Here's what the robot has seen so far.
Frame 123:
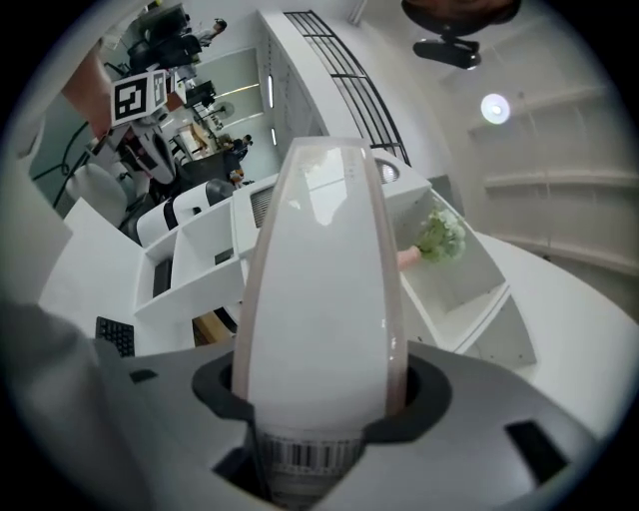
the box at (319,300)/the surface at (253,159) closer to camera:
the box at (319,300)
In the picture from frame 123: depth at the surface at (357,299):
6.7 cm
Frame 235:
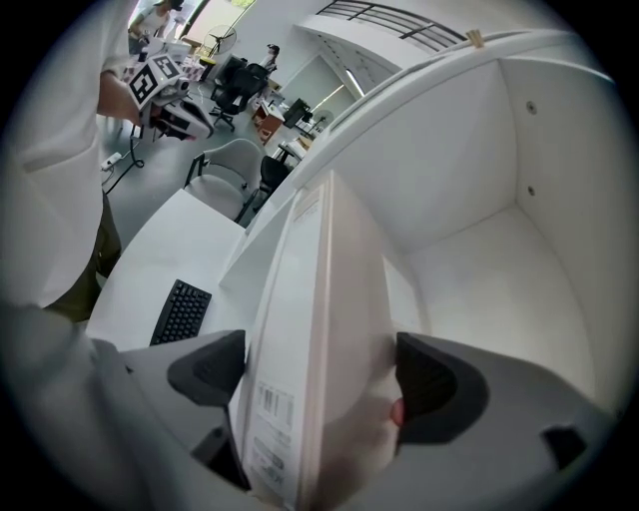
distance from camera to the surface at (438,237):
23.2 cm
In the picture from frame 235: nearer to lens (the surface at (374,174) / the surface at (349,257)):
the surface at (349,257)
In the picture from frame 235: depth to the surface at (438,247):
23.6 cm
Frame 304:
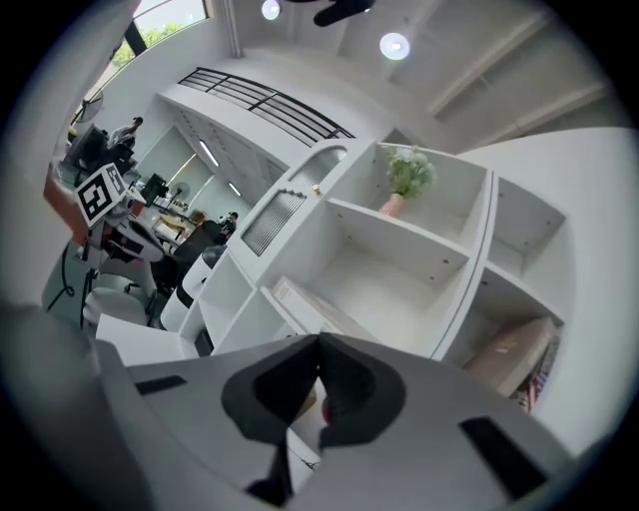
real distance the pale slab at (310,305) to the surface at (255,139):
246.5 cm
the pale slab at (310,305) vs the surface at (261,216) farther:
the surface at (261,216)
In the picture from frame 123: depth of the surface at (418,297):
48.4 cm
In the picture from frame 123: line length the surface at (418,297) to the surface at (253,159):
611.8 cm
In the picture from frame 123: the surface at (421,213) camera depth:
47.5 cm
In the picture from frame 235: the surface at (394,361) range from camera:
7.3 cm
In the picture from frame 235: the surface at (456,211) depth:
18.5 cm
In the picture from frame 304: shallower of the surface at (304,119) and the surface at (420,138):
the surface at (304,119)
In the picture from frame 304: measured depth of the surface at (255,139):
173.9 cm
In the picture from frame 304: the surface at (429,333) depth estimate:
23.0 cm
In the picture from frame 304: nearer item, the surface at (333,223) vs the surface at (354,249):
the surface at (333,223)
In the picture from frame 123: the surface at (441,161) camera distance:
236.4 cm
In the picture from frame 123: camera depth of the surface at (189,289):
35.3 cm
